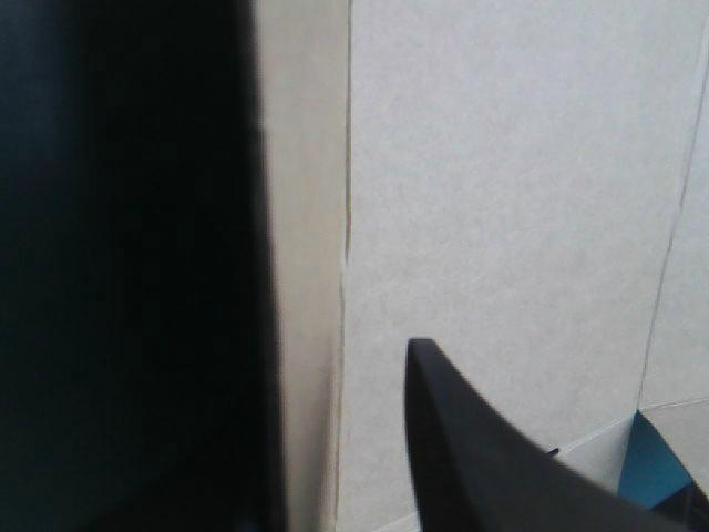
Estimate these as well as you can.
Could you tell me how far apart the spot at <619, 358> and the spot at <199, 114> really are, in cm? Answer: 24.4 cm
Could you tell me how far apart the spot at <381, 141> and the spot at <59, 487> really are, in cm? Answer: 11.6 cm
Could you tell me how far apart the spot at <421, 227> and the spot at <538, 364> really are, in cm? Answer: 10.0 cm
